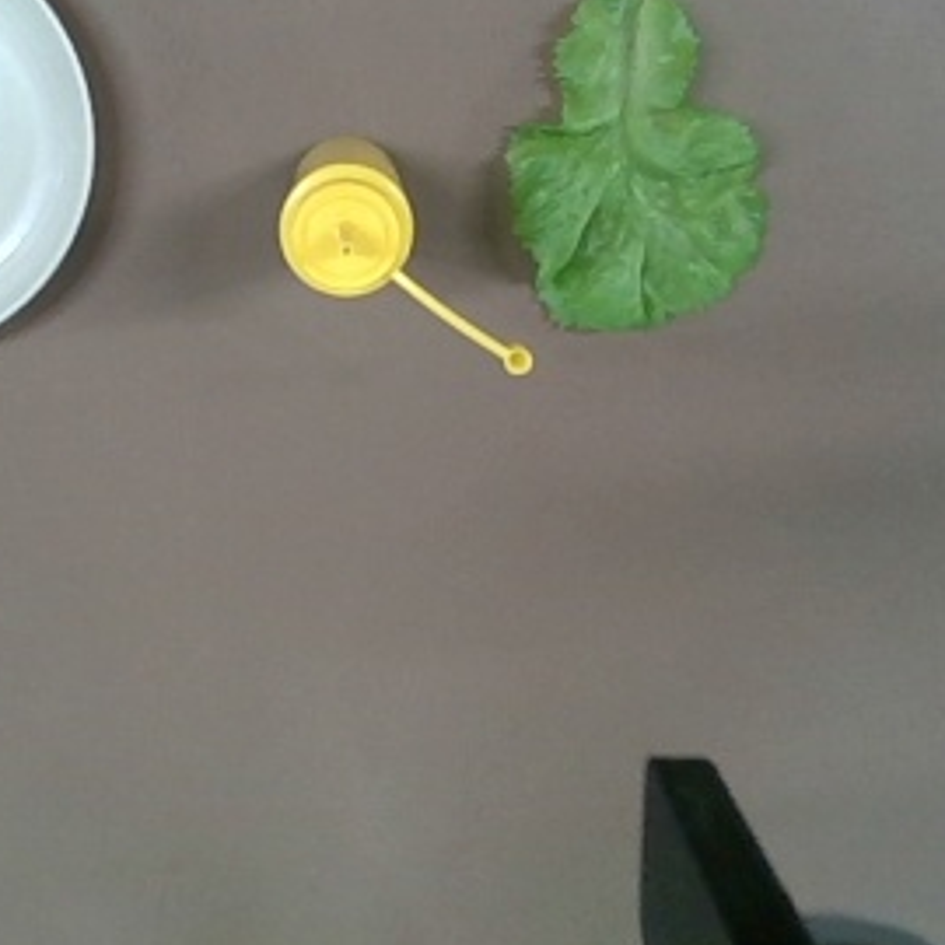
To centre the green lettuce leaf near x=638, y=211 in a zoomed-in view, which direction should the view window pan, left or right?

Right

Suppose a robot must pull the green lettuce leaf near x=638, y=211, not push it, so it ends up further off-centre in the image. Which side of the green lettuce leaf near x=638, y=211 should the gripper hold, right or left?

Right

